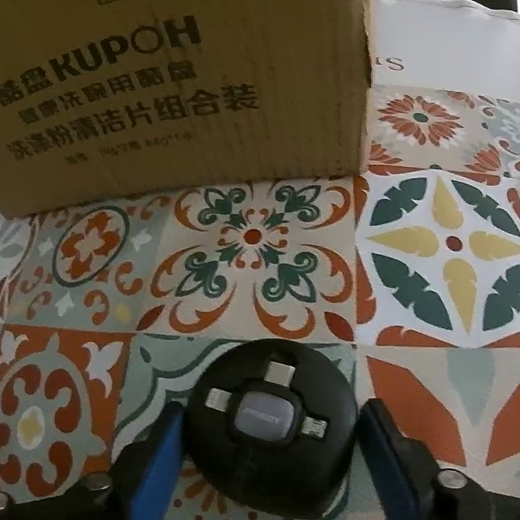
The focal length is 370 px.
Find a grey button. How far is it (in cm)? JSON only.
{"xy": [265, 415], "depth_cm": 10.2}
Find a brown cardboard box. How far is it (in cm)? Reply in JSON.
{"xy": [151, 43], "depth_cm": 10.6}
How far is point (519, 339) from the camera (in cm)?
12.6
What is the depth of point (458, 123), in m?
0.187
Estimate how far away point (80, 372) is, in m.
0.146
